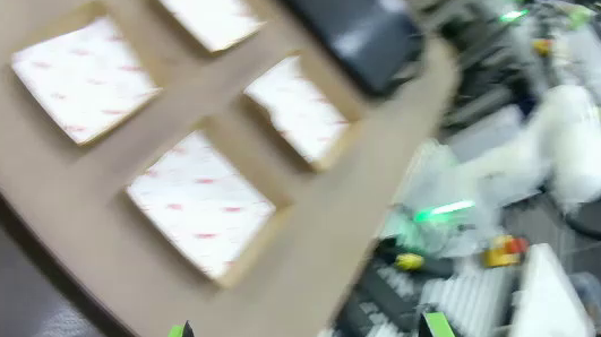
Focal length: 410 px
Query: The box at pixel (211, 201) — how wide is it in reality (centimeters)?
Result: 14.8cm
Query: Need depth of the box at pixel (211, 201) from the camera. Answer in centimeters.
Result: 43.4cm
